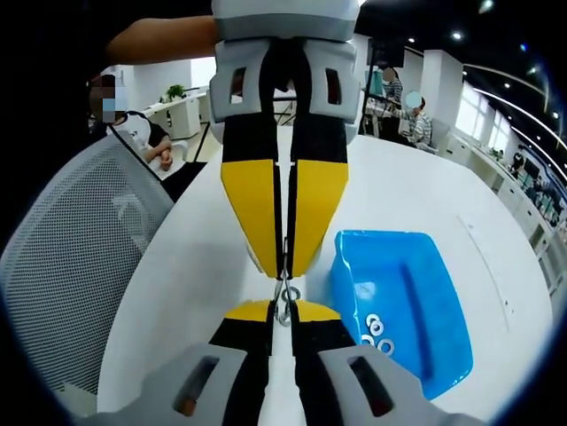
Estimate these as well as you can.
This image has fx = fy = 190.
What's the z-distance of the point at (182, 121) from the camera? ~2.62 m
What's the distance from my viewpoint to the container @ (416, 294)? ~0.16 m
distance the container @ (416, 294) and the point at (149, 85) ~4.40 m
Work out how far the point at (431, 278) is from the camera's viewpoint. ~0.15 m
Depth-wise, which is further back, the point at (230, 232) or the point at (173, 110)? The point at (173, 110)
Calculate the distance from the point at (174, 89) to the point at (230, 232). ~3.83 m
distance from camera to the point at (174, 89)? ~2.45 m
